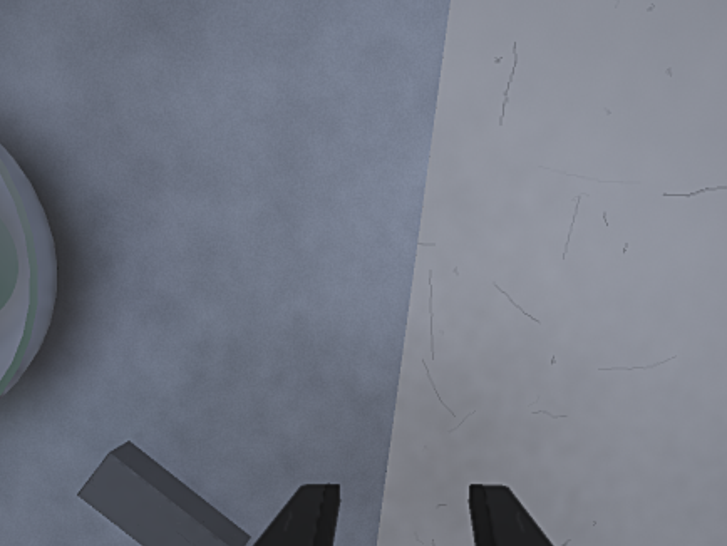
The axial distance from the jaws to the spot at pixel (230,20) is 7.6 inches.
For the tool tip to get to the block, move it 4.2 inches to the left, 4.1 inches down and 5.1 inches forward.
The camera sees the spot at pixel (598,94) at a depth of 9.5 inches.
